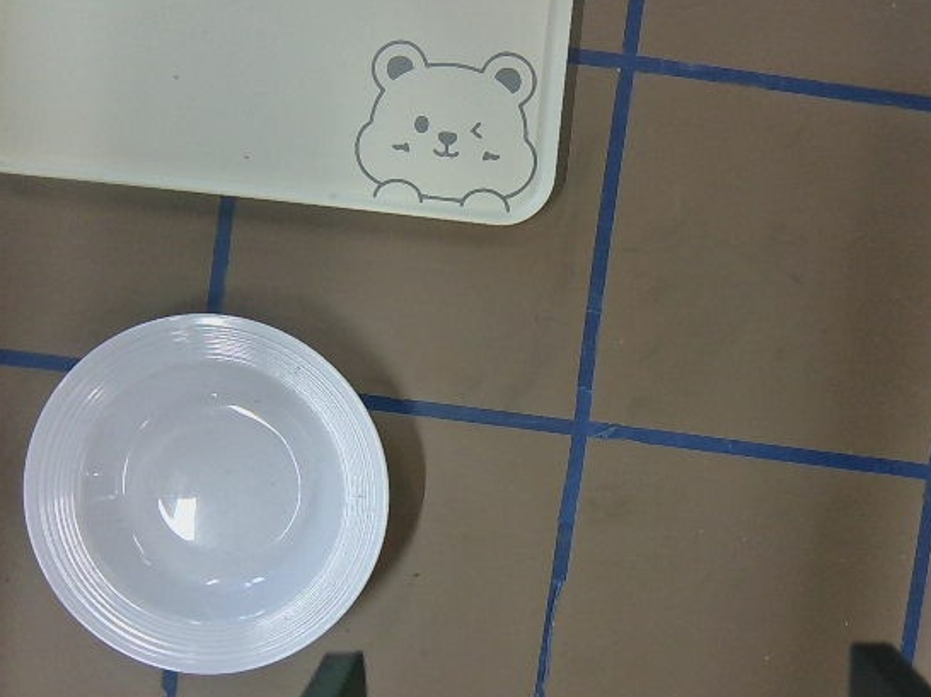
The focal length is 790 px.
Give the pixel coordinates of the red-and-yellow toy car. no red-and-yellow toy car visible
